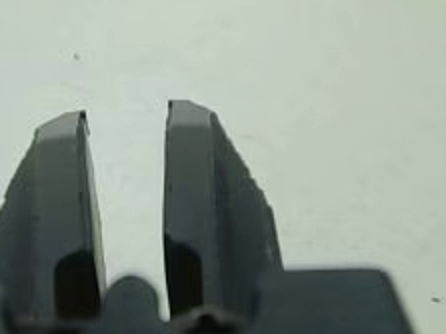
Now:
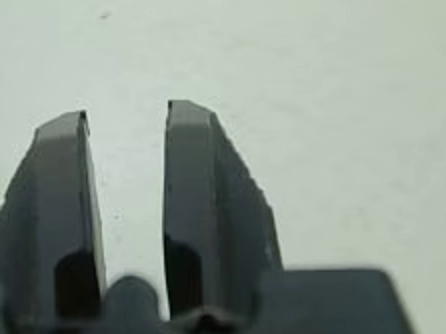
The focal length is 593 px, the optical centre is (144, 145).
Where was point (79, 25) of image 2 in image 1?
[52, 67]
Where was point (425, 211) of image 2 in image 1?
[384, 231]
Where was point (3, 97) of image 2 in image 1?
out of view
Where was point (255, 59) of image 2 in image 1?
[221, 93]
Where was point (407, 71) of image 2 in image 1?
[366, 99]
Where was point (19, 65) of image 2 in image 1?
out of view
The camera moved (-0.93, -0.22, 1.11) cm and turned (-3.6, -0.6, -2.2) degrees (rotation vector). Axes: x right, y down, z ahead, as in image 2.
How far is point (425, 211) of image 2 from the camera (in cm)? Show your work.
In image 1: (384, 231)
Lens distortion: small
Without the rotation = (384, 231) rotated by (3.6, 0.6, 2.2) degrees = (387, 203)
Shift in x = 387 - 425 = -38 px
Pixels from centre = 387 - 144 = 243 px
Depth = (focal length * move right - pixels from centre * move ahead) / shift = (593 * (-0.93) - 243 * 1.11) / (-38) = (-551.49 - 269.73) / (-38) = -821.22 / (-38) = 21.6 cm
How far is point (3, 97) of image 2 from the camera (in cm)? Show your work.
In image 1: out of view, so can't triangulate
Estimated depth ≈ 23.2 cm
